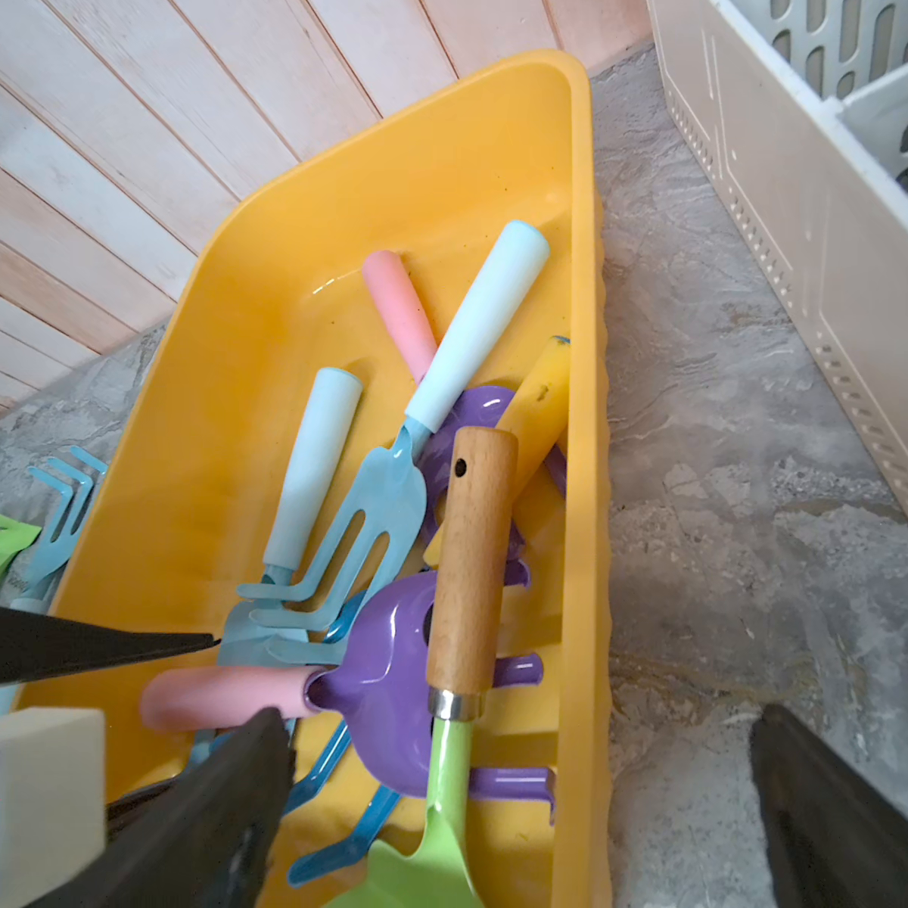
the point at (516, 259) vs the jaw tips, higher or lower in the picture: higher
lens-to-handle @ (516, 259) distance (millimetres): 250
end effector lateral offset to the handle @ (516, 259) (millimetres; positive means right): -6
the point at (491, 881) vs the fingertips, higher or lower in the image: lower
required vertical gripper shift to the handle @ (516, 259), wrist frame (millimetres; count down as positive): -54
